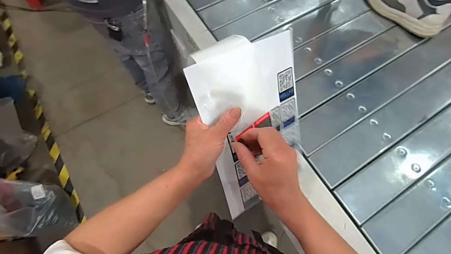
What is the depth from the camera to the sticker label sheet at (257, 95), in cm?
36.2
